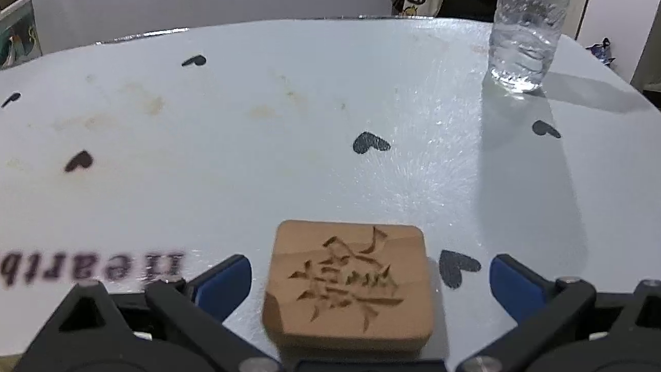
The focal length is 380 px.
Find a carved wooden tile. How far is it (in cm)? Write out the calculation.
Location: (350, 287)
Edges: (266, 284), (434, 291)
Apparent size = √((434 − 266)² + (291 − 284)²) = 168 px
Physical size ≈ 7.7 cm
Distance = focal length × physical size ÷ apparent size = 380 × 7.7 ÷ 168 = 17.4 cm
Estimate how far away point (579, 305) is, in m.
0.07
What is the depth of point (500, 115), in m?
0.33
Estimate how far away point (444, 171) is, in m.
0.26
